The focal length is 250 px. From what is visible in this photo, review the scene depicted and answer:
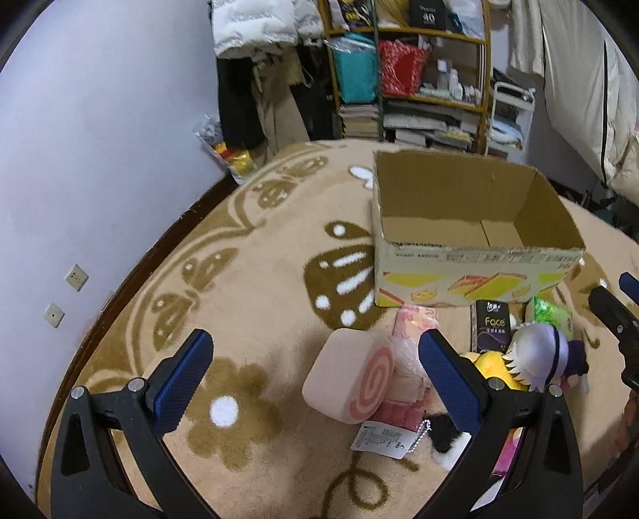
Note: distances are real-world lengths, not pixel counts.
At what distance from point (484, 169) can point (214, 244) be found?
417 millimetres

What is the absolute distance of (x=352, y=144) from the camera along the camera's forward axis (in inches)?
21.47

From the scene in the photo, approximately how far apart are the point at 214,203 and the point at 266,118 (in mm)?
538

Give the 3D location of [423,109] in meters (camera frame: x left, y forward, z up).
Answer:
(-0.491, 0.892, 0.690)

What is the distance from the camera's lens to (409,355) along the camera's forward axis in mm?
202

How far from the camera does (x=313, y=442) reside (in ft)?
0.60

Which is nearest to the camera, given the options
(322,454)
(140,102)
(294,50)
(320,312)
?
(322,454)

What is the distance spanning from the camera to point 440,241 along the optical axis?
0.30 metres

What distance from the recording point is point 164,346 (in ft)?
0.84

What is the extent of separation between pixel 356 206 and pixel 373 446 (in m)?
0.32

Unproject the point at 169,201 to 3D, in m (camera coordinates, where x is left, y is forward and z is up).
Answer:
(0.698, 1.004, 0.283)

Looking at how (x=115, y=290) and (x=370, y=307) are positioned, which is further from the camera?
(x=115, y=290)

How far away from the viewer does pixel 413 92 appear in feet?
2.68

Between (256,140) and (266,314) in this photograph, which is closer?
(266,314)

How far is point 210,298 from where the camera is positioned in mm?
297

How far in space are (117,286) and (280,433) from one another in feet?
3.58

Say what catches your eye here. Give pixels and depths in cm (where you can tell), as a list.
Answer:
- purple-haired doll (539, 353)
- paper tag (380, 439): 16.8 cm
- pink swirl-roll cushion (350, 381): 16.7 cm
- wall (100, 160)
- open cardboard box (479, 256): 16.9 cm
- beige rug (248, 304): 28.8 cm

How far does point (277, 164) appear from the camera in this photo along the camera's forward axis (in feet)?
1.80
